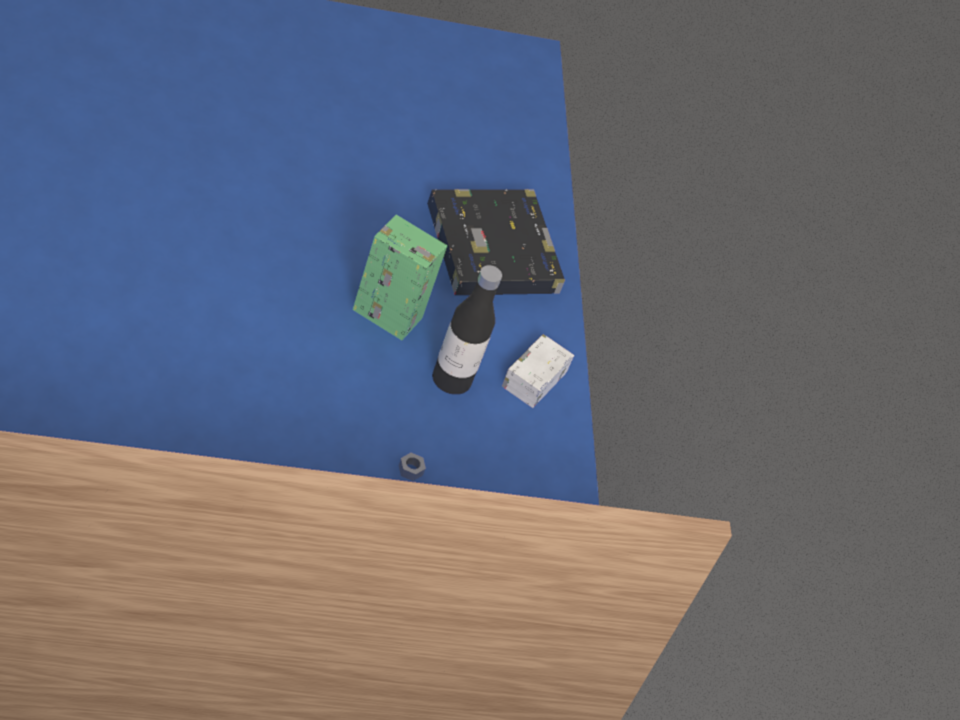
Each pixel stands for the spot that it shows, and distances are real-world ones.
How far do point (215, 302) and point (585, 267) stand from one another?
1333 millimetres

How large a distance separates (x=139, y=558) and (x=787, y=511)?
177.5cm

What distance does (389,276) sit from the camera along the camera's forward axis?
9.163 ft

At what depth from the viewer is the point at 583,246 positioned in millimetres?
4045

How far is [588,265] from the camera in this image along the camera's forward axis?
4.013m

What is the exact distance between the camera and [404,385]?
2.810 m

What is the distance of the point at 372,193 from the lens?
3.043m

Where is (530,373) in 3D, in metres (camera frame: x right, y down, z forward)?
(0.073, 0.020, 2.827)

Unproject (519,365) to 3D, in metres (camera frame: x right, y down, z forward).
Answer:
(0.057, 0.008, 2.832)

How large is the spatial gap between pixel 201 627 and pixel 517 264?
871 mm

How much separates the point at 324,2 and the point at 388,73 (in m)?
0.189

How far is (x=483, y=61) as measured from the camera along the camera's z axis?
3.311 meters

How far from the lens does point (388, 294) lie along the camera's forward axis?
2817 millimetres

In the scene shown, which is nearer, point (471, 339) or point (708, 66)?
point (471, 339)

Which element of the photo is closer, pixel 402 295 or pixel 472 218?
pixel 402 295

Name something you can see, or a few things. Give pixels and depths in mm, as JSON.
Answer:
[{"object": "nut", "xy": [409, 471], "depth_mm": 2690}]

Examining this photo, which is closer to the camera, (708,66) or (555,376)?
(555,376)

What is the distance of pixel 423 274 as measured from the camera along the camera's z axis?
2.755 m
